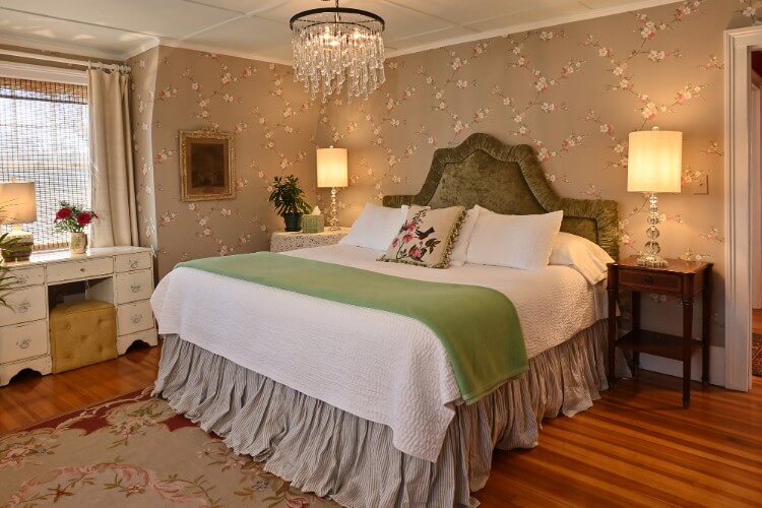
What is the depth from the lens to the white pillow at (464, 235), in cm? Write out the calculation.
Edge pixels: (475, 205), (457, 266)
Physical span across the view ~ 41.1 cm
Span in pixels = sqrt((475 - 457)**2 + (266 - 205)**2) = 64 px
Focal length ~ 580 px
Depth = focal length * physical span / span in pixels = 580 * 41.1 / 64 = 372.5 cm
